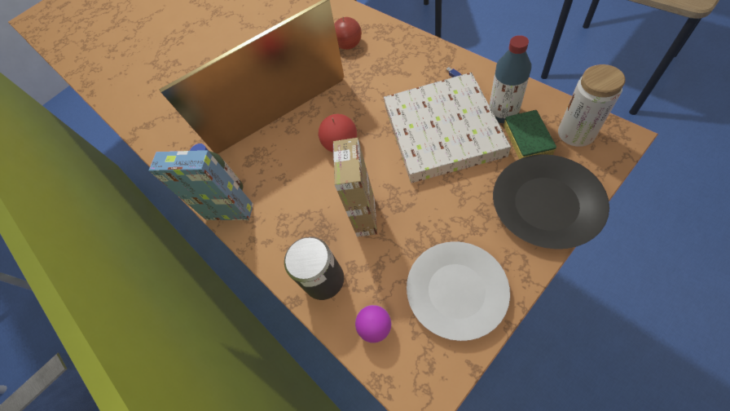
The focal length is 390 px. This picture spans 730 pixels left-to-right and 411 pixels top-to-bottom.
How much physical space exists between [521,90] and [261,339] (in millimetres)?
947

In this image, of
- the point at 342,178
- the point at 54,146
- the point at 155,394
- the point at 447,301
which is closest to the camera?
the point at 155,394

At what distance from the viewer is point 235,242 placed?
0.750 m

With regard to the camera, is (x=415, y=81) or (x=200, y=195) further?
(x=415, y=81)

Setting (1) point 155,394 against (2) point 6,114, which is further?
(2) point 6,114

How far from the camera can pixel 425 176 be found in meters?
0.741

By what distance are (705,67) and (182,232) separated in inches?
90.13

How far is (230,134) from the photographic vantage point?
0.839 m

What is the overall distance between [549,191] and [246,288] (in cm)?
114.1

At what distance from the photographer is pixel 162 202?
1.717m

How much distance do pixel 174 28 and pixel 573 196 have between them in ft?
3.744

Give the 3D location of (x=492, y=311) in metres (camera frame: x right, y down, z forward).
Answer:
(0.199, 0.165, 0.603)

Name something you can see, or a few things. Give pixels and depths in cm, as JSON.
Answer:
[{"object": "sponge", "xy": [529, 134], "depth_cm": 73.0}, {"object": "ball", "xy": [373, 324], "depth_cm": 57.9}, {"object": "jar", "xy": [591, 104], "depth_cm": 63.5}, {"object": "box", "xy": [202, 184], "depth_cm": 65.4}]

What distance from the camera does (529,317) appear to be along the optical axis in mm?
1251

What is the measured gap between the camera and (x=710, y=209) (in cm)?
132.4

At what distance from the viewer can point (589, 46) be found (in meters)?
1.759

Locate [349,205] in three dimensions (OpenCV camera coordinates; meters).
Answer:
(-0.024, -0.001, 0.608)

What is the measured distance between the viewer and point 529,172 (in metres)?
0.711
